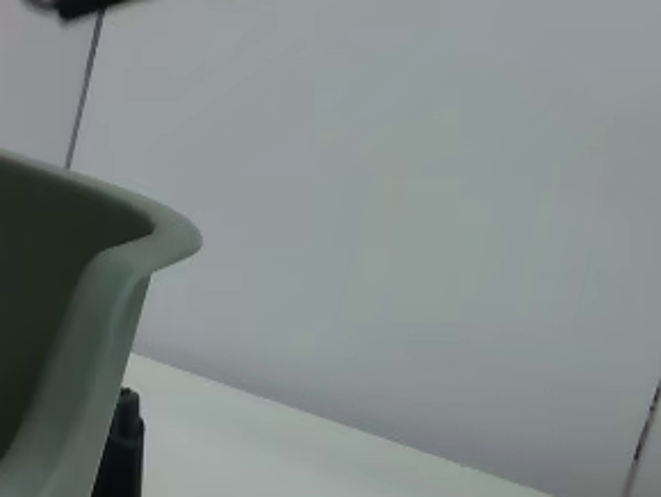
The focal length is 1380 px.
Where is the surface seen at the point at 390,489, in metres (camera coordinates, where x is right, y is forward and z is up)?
(0.033, 0.748, -0.130)

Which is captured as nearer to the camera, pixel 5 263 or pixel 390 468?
pixel 5 263

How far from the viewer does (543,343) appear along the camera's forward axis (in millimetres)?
830

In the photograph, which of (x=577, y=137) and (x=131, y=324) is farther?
(x=577, y=137)

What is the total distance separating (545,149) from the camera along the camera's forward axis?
2.672 ft

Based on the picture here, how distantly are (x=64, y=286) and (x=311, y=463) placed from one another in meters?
0.463

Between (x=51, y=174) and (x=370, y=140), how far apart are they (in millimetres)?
532

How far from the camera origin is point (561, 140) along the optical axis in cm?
81.2

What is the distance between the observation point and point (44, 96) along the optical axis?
84.9cm

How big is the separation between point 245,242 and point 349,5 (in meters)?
0.157

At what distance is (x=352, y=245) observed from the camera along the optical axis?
0.844 m

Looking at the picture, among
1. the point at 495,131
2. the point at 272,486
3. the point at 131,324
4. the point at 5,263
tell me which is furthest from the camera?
the point at 495,131

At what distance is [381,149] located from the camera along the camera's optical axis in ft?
2.731

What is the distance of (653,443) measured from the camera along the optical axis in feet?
2.712

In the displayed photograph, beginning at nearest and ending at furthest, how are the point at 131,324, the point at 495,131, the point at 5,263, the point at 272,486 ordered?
the point at 131,324 < the point at 5,263 < the point at 272,486 < the point at 495,131

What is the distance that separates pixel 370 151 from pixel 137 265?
0.601m

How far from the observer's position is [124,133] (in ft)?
2.826

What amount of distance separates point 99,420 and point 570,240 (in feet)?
1.955

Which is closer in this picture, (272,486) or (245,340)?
(272,486)

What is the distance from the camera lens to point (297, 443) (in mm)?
783

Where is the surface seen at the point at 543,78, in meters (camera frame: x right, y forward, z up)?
(0.123, 0.809, 0.098)

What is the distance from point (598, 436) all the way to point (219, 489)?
263 mm

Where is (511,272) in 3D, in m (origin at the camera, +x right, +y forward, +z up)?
(0.108, 0.828, -0.014)
